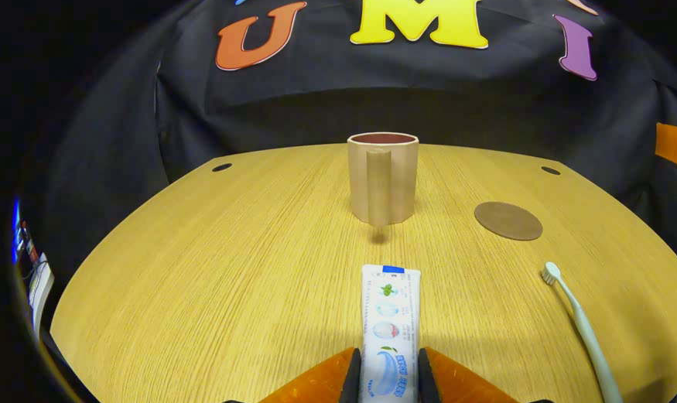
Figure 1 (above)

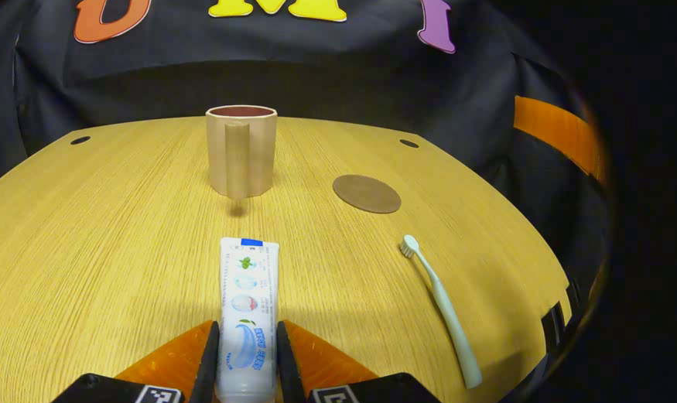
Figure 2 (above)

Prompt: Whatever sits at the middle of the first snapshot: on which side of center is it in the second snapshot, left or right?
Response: left

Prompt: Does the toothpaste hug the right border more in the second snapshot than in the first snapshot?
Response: no

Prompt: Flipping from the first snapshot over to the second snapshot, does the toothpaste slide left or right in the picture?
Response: left

